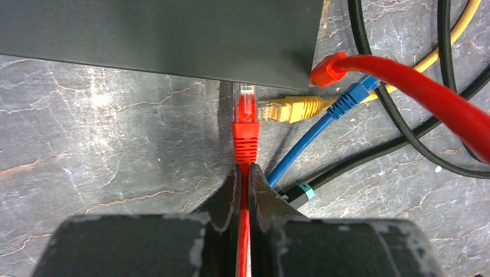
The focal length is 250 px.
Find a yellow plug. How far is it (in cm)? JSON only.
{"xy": [293, 109], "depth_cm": 14.3}
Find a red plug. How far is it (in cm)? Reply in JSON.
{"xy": [325, 74], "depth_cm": 12.1}
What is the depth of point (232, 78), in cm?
12.6
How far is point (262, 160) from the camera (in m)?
0.157
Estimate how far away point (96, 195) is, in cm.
13.0
